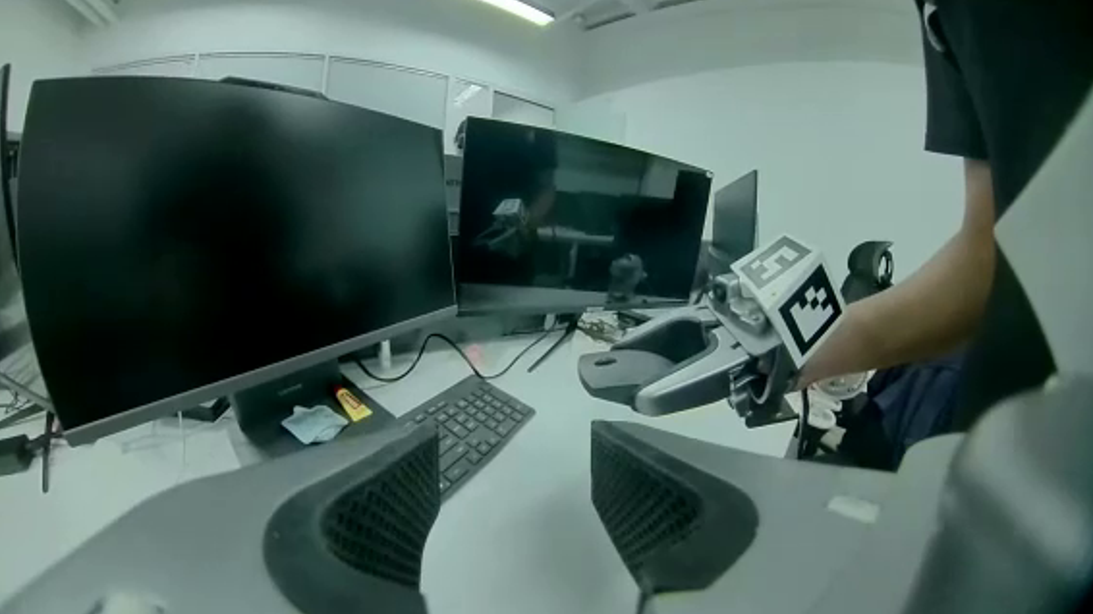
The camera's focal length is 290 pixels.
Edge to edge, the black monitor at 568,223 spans 14.0 inches.
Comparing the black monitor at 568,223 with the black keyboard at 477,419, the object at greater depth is the black monitor.
